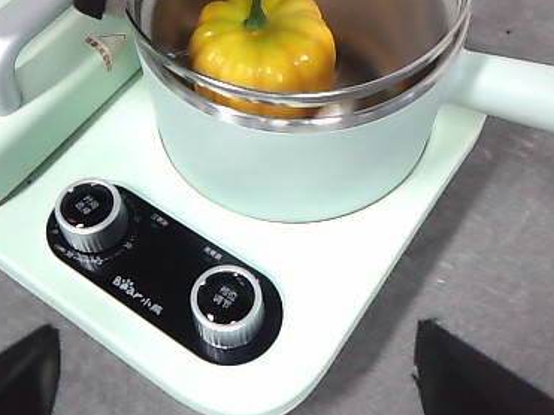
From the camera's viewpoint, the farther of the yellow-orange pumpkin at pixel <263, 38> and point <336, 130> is the yellow-orange pumpkin at pixel <263, 38>.
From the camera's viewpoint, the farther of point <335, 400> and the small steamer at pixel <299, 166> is point <335, 400>.
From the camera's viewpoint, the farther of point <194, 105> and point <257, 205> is point <257, 205>.
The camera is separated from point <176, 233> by 0.342 meters.
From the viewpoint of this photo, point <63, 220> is 0.325 meters away.
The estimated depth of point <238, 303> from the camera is 0.304 meters.
